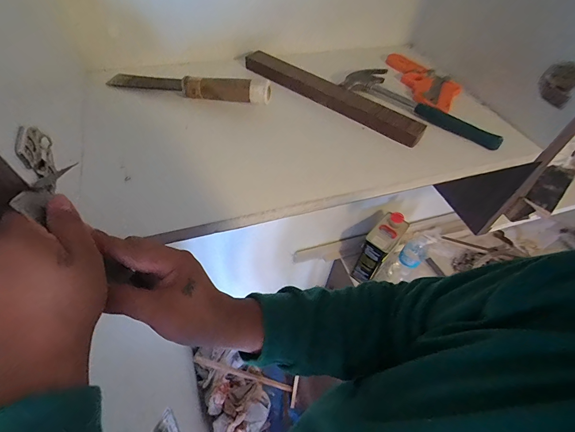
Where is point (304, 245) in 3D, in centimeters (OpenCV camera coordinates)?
(6.3, 11.0, 119.7)

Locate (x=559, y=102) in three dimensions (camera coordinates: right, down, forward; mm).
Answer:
(361, -151, 428)

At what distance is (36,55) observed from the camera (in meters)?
0.413

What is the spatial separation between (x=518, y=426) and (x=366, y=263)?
966mm

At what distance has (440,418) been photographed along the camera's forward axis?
0.669 feet

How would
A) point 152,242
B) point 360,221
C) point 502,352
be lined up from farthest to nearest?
point 360,221 > point 152,242 > point 502,352

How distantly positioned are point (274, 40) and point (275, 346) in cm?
51.9

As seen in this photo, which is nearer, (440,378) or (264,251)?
(440,378)

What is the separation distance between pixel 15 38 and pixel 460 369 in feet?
1.893

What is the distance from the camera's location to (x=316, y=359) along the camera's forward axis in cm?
33.8

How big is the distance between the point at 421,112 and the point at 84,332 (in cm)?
48.8

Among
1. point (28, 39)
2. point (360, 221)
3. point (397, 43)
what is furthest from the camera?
point (360, 221)

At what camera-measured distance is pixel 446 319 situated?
26.8cm

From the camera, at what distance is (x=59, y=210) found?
242 mm

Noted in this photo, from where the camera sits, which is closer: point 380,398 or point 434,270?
point 380,398

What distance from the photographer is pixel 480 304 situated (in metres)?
0.246

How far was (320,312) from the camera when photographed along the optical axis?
34.5cm

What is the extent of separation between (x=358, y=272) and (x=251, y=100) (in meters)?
0.857

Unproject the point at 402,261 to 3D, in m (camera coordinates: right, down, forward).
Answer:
(0.397, 0.157, 1.111)

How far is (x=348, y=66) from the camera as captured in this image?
2.051 ft

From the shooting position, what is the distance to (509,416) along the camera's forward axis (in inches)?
7.02

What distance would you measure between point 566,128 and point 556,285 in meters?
0.342
